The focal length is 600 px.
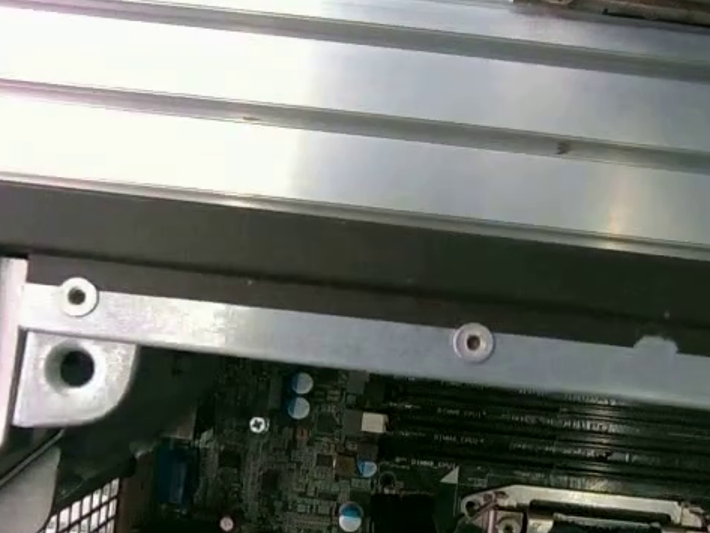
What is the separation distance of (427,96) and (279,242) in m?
0.20

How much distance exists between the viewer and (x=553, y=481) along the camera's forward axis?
0.21 meters

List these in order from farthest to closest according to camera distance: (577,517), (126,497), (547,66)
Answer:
(547,66) → (577,517) → (126,497)

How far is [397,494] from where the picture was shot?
214mm

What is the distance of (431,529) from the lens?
130 millimetres

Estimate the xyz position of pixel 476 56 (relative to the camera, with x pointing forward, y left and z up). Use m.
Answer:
(0.258, -0.052, 0.090)

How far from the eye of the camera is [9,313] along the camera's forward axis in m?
0.08

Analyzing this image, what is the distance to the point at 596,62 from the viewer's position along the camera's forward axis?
257 mm

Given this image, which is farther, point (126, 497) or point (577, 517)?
point (577, 517)

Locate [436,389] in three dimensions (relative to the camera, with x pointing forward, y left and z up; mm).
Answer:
(216, -30, -45)

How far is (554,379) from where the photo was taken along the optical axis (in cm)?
7.3

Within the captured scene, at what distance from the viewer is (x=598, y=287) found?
0.239 ft

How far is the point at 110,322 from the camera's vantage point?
7.5cm

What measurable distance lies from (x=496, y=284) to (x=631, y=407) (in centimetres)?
17.3

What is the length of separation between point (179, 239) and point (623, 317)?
5.6 centimetres

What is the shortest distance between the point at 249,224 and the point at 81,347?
27 millimetres

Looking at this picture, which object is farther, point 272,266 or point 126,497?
point 126,497

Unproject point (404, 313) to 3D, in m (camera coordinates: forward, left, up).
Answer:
(0.074, -0.006, -0.006)

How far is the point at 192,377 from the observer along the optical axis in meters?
0.15

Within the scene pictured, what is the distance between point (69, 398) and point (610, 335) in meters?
0.07

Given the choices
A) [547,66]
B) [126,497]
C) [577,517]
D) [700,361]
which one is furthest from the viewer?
[547,66]

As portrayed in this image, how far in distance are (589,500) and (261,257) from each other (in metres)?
0.19

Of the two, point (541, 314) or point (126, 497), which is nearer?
point (541, 314)
